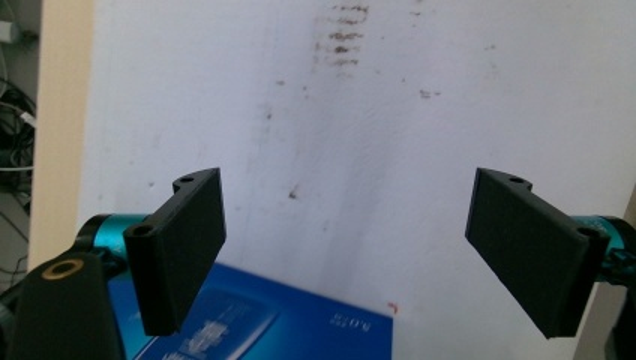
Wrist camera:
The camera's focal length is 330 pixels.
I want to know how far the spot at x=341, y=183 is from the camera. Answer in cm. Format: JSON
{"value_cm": 29.3}
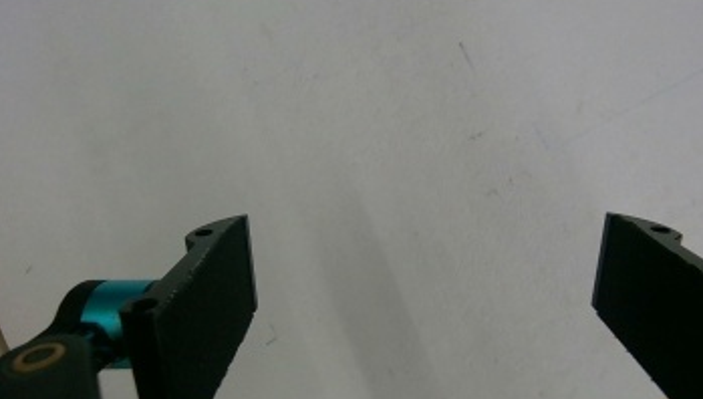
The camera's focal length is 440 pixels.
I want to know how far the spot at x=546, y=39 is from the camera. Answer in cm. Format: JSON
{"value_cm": 21.0}
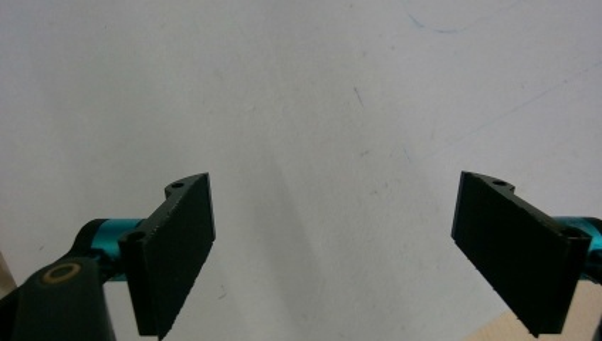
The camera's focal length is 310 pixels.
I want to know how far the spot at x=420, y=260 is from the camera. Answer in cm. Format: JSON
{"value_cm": 21.1}
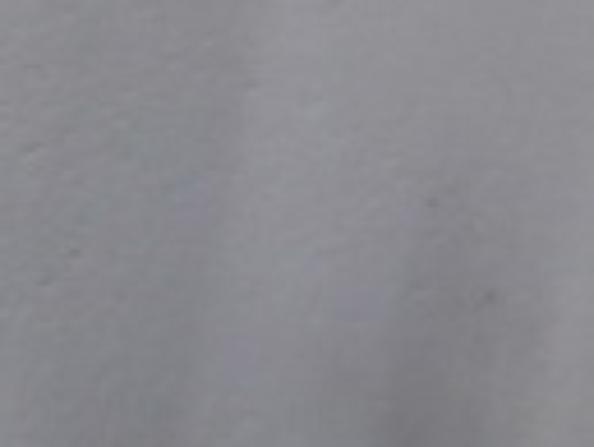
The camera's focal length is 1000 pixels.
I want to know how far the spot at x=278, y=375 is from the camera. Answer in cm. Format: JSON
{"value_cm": 18.9}
